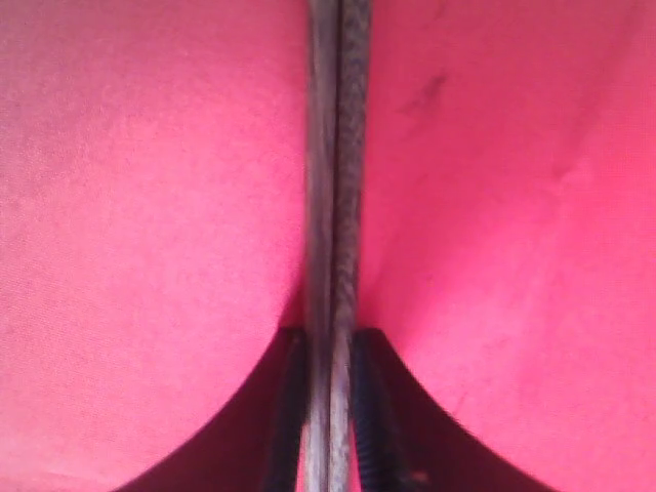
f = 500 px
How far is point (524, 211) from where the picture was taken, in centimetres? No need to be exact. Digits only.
11
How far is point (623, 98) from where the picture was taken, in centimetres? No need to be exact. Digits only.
11
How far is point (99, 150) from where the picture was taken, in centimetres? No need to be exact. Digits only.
10
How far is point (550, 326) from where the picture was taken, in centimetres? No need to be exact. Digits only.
12
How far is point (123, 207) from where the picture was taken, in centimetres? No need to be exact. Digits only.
10
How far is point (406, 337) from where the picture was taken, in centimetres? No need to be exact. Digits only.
12
